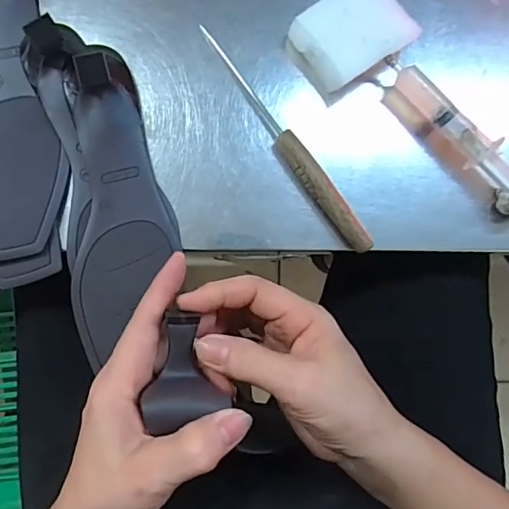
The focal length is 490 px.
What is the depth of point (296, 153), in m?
0.339
